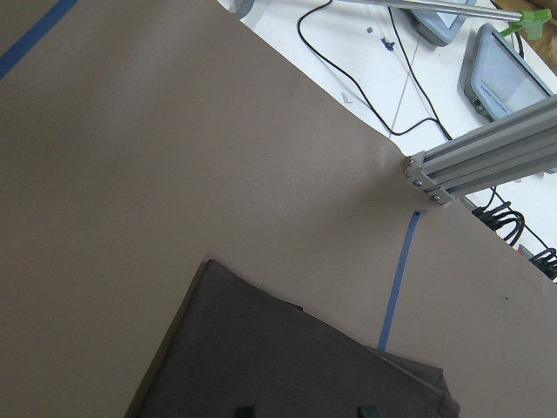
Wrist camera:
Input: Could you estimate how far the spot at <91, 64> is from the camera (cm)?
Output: About 32.1 cm from the camera.
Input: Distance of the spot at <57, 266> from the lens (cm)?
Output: Its depth is about 27.6 cm.
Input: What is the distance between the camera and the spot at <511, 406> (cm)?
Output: Around 48.6 cm.
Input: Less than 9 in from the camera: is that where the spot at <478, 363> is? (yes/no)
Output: no
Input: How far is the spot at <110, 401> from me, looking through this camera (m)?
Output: About 0.272 m.
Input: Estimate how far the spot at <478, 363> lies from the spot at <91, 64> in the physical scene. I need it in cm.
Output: It's about 50.6 cm.
